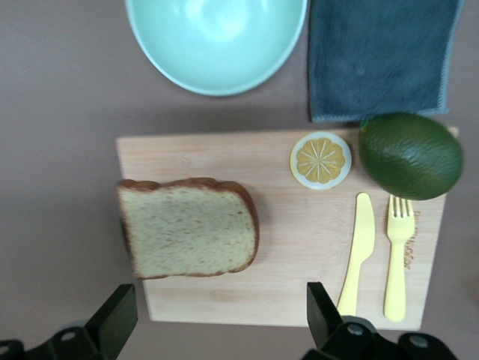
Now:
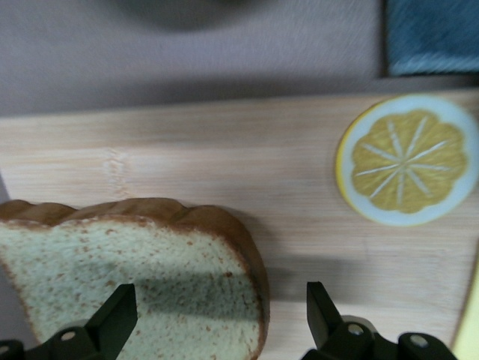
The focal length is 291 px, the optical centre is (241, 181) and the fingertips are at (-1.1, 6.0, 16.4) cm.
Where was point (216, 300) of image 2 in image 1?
[233, 227]
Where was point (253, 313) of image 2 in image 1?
[251, 233]
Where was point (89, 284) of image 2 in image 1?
[168, 221]
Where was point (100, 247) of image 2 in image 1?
[177, 201]
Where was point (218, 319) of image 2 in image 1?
[234, 238]
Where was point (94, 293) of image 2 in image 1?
[170, 226]
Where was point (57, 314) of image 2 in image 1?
[148, 240]
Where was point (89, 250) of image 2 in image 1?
[171, 203]
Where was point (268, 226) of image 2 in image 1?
[258, 191]
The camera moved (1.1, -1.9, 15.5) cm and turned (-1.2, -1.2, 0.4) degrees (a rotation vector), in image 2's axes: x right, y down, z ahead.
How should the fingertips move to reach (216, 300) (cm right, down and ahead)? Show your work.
In image 1: (233, 227)
Lens distortion: small
With the camera's turn undone = (233, 227) rotated by (1.2, 1.2, -0.4) degrees = (239, 221)
Disparity in y = 221 - 300 = -79 px
Pixels from centre = 221 - 181 = 40 px
Depth = (focal length × move down - pixels from centre × move ahead) / disparity = (291 × (-1.9) - 40 × 15.5) / (-79) = (-552.9 - 620) / (-79) = -1172.9 / (-79) = 14.8 cm
Right of the camera = (x - centre x) × depth / focal length = (216 - 241) × 14.8 / 291 = -1.3 cm
Down from the camera = (y - centre y) × depth / focal length = (300 - 181) × 14.8 / 291 = 6.1 cm
From the fingertips = (right, down, depth) - fingertips = (-1.3, 6.1, 14.8) - (-1.1, 6.0, 16.4) = (-0.2, 0.1, -1.6) cm
Is that point where the fingertips would close? yes
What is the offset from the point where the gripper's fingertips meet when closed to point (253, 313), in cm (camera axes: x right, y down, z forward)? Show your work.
In image 1: (251, 233)
Lens distortion: small
With the camera's turn undone = (251, 233) rotated by (1.2, 1.2, -0.4) degrees = (257, 227)
Disparity in y = 227 - 313 = -86 px
Pixels from centre = 227 - 181 = 46 px
Depth = (focal length × move down - pixels from centre × move ahead) / disparity = (291 × (-1.9) - 46 × 15.5) / (-86) = (-552.9 - 713) / (-86) = -1265.9 / (-86) = 14.7 cm
Right of the camera = (x - centre x) × depth / focal length = (253 - 241) × 14.7 / 291 = 0.6 cm
Down from the camera = (y - centre y) × depth / focal length = (313 - 181) × 14.7 / 291 = 6.7 cm
From the fingertips = (right, down, depth) - fingertips = (0.6, 6.7, 14.7) - (-1.1, 6.0, 16.4) = (1.7, 0.7, -1.7) cm
Is that point where the fingertips would close? yes
